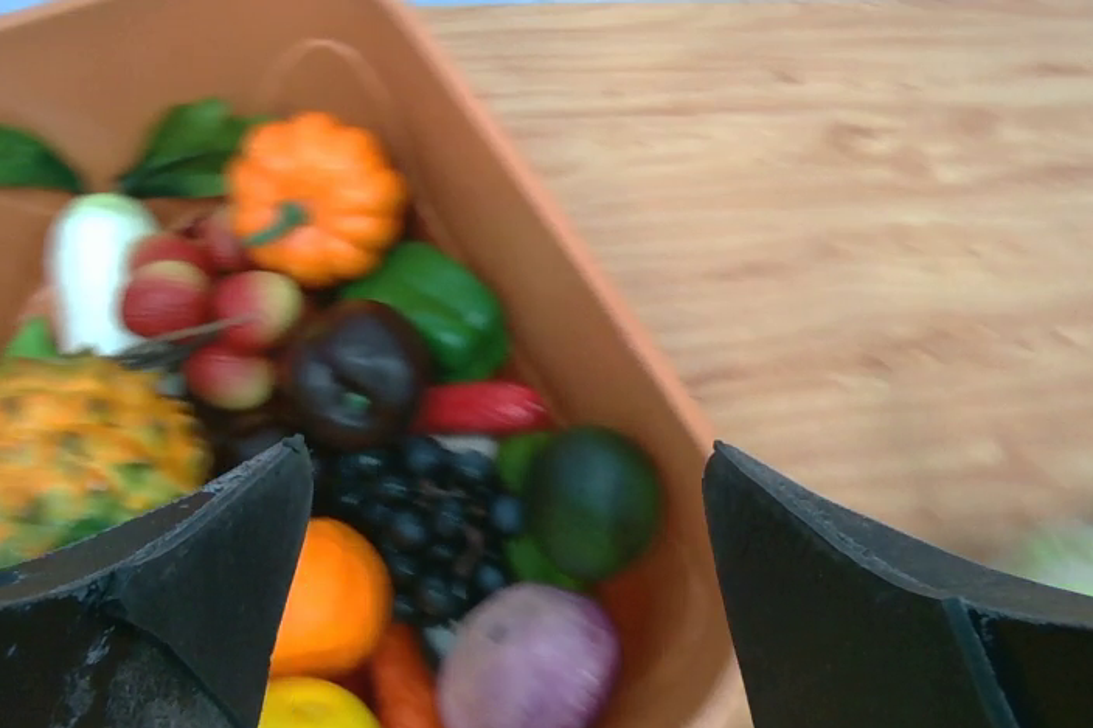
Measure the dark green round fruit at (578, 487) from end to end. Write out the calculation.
Real size ≈ 5.4 cm
Edge pixels: (541, 450), (642, 551)
Size in the image = √((642 − 541)² + (551 − 450)²) = 143 px
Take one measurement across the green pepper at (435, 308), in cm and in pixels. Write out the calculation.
Real size ≈ 7.8 cm
Edge pixels: (382, 264), (502, 363)
Size in the image = √((502 − 382)² + (363 − 264)²) = 156 px
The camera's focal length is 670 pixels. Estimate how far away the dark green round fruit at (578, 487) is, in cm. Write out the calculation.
Depth = focal length × real size ÷ size in the image = 670 × 5.4 ÷ 143 = 25.3 cm
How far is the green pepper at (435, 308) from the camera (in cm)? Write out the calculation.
Depth = focal length × real size ÷ size in the image = 670 × 7.8 ÷ 156 = 33.5 cm
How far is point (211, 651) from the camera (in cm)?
9.8
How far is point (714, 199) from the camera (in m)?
0.489
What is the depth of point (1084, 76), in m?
0.575
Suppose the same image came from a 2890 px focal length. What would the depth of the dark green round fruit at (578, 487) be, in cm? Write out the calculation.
Depth = focal length × real size ÷ size in the image = 2890 × 5.4 ÷ 143 = 109.1 cm
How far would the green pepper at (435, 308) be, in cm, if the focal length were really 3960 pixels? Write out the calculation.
Depth = focal length × real size ÷ size in the image = 3960 × 7.8 ÷ 156 = 198.0 cm
